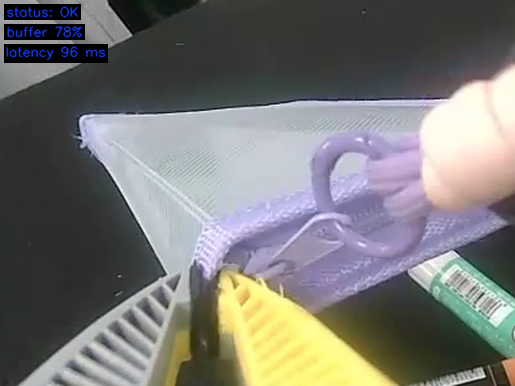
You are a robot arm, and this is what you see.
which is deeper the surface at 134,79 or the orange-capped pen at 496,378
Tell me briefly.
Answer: The surface at 134,79 lies farther out.
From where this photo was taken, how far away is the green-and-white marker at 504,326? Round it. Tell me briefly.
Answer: The depth is 22 cm.
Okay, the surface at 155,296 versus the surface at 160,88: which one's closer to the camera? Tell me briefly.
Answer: The surface at 155,296, it seems.
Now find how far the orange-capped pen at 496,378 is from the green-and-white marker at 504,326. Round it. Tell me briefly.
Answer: Somewhere around 2 cm.
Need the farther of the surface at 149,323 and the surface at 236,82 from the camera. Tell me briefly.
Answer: That would be the surface at 236,82.
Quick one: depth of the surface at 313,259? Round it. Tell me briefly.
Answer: 14 cm or so.
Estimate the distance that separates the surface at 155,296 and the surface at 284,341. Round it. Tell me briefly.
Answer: Around 3 cm.
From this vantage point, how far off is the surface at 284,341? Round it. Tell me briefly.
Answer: Maybe 10 cm.
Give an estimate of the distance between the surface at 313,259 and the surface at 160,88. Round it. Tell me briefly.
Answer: About 29 cm.
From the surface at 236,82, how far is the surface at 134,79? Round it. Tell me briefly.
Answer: I get 9 cm.
